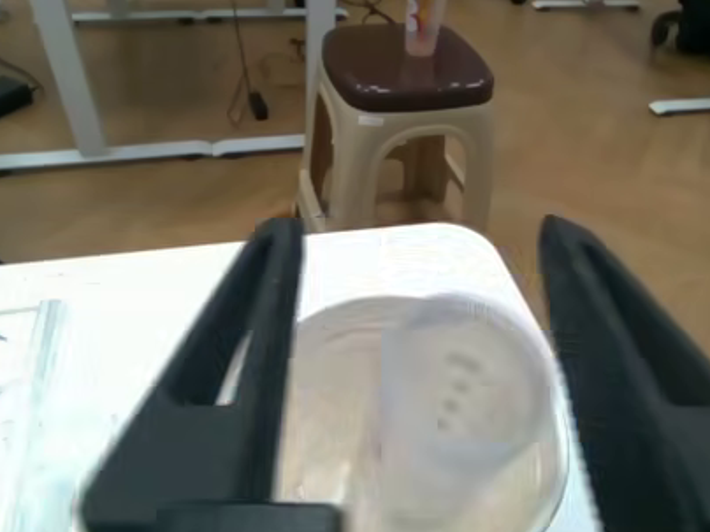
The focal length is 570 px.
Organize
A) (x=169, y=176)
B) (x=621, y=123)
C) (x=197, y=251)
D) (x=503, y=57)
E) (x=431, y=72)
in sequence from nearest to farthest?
(x=197, y=251), (x=431, y=72), (x=169, y=176), (x=621, y=123), (x=503, y=57)

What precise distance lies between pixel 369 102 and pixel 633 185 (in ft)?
3.292

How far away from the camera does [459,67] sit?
3.360ft

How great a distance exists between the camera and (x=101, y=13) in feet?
7.197

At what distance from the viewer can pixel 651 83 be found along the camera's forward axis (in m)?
2.052

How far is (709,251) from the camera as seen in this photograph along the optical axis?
1.414 meters

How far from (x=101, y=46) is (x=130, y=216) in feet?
3.183

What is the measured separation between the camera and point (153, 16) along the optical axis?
220.4 cm

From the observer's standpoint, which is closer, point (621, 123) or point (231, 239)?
point (231, 239)

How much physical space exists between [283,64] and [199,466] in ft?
6.771

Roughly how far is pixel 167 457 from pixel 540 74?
2200 mm

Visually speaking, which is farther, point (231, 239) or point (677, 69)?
point (677, 69)

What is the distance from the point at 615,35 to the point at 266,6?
57.80 inches

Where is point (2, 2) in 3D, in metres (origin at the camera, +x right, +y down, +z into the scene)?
(-1.357, -1.017, 2.221)

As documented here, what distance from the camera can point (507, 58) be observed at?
2122 millimetres

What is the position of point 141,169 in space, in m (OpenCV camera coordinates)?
(-0.561, -0.255, 1.522)

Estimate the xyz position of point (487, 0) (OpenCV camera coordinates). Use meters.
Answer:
(0.596, -1.188, 2.508)

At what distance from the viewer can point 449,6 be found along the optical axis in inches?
96.46

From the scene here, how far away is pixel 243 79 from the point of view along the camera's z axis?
190.9cm

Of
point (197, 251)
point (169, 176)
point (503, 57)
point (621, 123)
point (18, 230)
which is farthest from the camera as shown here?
point (503, 57)

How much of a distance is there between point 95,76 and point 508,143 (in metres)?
1.341

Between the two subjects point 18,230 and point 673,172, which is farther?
point 673,172

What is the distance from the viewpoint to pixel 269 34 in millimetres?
2168
